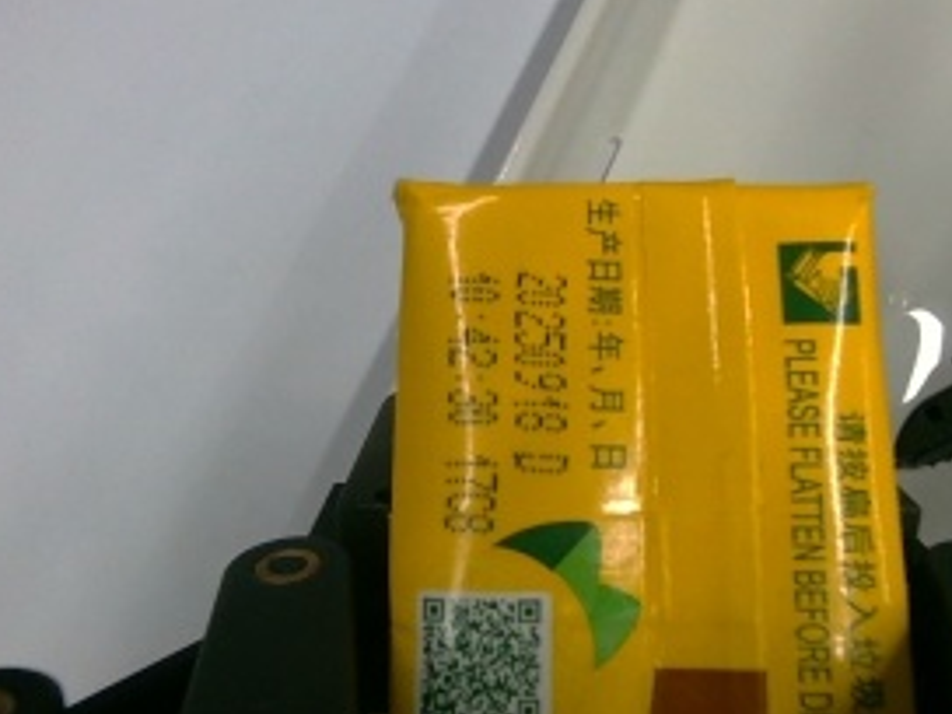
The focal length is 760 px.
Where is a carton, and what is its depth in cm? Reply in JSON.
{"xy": [659, 498], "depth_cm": 7.0}
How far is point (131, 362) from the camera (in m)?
0.193
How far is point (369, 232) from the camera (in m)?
0.206
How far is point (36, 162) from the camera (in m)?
0.208
